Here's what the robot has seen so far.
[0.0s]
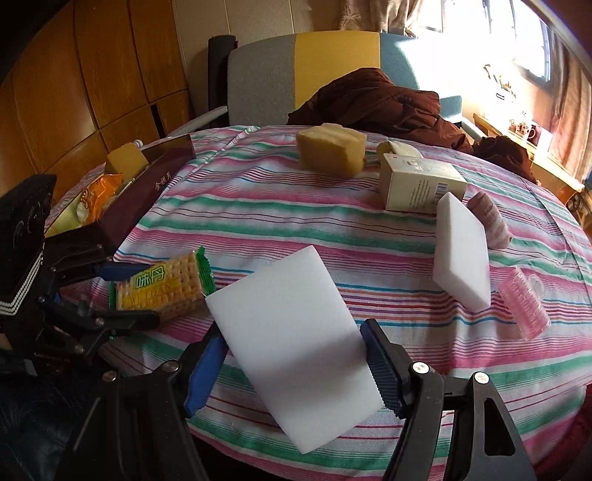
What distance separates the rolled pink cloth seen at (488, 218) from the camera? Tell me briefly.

Roughly 17.0 cm.

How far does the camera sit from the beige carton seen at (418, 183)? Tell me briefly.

Approximately 20.5 cm.

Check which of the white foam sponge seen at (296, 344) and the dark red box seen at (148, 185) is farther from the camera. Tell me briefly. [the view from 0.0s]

The dark red box.

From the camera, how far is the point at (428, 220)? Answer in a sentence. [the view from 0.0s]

That's 22.3 cm.

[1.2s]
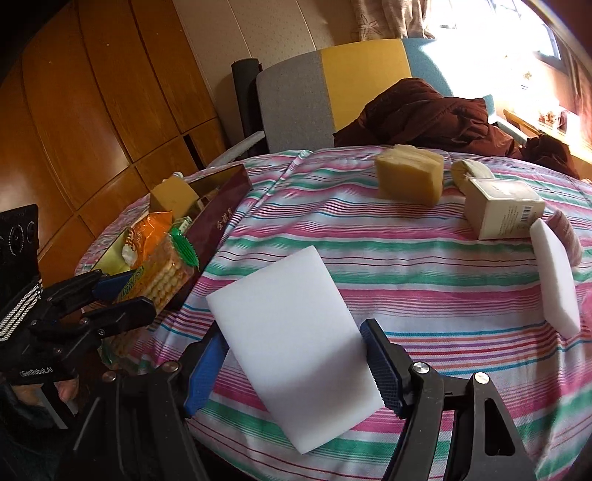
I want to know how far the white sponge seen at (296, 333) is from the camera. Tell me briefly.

About 10.2 cm.

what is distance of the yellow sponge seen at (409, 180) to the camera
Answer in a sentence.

It's roughly 23.3 cm from the lens.

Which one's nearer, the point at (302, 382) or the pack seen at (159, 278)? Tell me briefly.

The point at (302, 382), it seems.

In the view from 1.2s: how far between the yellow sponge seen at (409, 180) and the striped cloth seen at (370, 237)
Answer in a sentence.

It comes to 9.1 cm.

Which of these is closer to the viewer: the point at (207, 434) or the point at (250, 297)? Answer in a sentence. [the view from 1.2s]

Pretty sure it's the point at (250, 297).

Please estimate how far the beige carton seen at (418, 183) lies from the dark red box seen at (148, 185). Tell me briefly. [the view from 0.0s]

Just about 34.6 cm.

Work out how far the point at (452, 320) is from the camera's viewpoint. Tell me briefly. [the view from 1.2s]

Close to 13.8 cm.

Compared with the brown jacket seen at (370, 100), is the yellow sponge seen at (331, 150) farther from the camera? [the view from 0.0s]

no

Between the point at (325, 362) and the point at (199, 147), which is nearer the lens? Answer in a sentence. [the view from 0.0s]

The point at (325, 362) is nearer the lens.

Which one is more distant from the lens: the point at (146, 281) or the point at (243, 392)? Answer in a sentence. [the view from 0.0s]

My answer is the point at (146, 281).

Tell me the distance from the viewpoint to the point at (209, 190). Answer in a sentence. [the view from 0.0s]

I'd say 28.2 cm.

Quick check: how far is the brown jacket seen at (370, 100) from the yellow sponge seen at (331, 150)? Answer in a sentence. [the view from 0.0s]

The distance is about 21.0 cm.

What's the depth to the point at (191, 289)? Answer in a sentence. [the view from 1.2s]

I'd estimate 23.2 cm.

